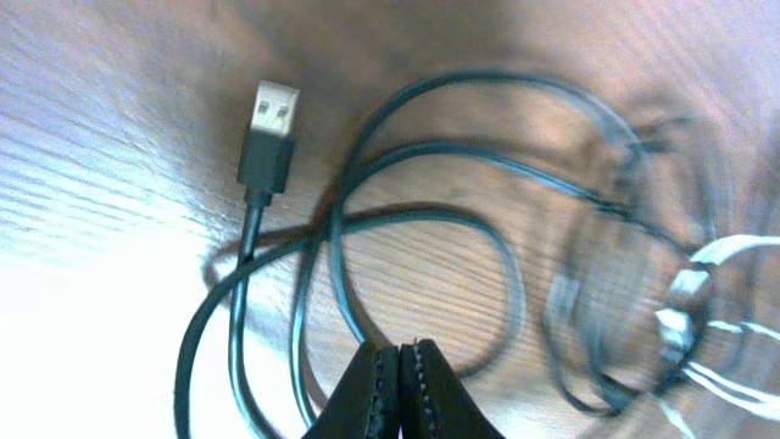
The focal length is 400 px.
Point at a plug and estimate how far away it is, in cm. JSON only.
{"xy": [269, 145], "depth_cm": 11.5}
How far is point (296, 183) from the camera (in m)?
0.126
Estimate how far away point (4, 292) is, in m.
0.104
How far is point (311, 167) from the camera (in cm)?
12.6
